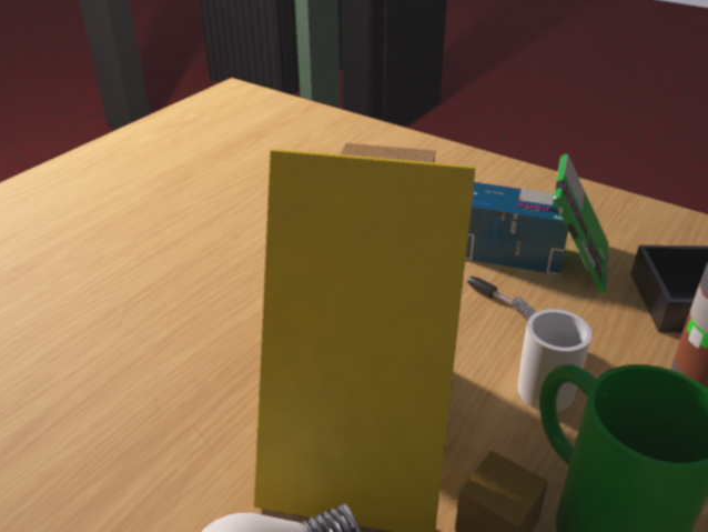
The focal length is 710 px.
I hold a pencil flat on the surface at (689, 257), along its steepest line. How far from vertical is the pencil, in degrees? approximately 0°
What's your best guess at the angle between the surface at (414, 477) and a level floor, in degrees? approximately 66°
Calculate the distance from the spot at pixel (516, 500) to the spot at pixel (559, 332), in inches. approximately 5 inches
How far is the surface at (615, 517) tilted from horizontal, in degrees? approximately 90°
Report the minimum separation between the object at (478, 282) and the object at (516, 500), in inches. approximately 7 inches
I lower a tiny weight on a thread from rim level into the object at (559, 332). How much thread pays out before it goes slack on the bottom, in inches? approximately 2 inches
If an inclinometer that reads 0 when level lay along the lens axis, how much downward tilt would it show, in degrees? approximately 36°
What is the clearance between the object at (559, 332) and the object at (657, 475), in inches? approximately 1 inch
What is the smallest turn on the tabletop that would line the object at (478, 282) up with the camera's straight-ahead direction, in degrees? approximately 45°
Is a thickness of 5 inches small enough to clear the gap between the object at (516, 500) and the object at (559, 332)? no
